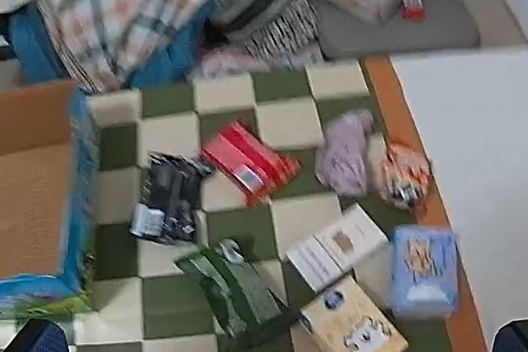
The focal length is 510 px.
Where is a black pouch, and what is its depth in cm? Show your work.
Position in the image: (169, 199)
Edge pixels: (139, 194), (200, 206)
Size in pixels = sqrt((200 - 139)**2 + (206 - 194)**2) = 62 px
Physical size ~ 7.5 cm
Distance from the camera = focal length * physical size / size in pixels = 510 * 7.5 / 62 = 61.7 cm
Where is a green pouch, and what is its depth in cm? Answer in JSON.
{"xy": [243, 294], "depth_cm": 51.2}
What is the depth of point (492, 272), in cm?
56.0
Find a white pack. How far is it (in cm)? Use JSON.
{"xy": [338, 246], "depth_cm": 57.2}
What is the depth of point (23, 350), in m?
0.090
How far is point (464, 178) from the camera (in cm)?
62.5
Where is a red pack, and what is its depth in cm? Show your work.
Position in the image: (249, 162)
Edge pixels: (218, 129), (278, 190)
Size in pixels = sqrt((278 - 218)**2 + (190 - 129)**2) = 86 px
Physical size ~ 10.9 cm
Distance from the camera = focal length * physical size / size in pixels = 510 * 10.9 / 86 = 64.6 cm
